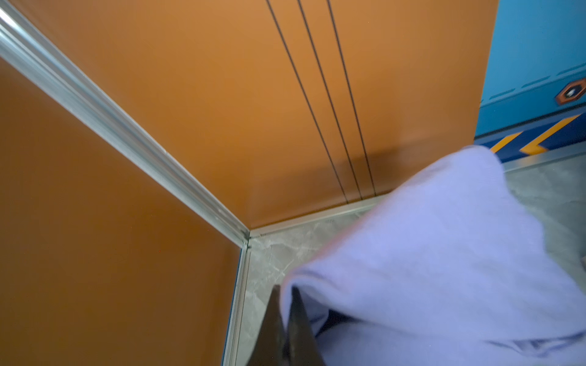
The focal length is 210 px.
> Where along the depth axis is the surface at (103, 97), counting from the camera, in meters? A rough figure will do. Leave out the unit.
0.36
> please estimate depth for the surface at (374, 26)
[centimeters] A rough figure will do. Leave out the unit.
29
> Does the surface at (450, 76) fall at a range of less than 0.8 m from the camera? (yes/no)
Yes
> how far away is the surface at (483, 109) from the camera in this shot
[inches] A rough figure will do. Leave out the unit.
15
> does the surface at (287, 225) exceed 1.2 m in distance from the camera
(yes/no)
No
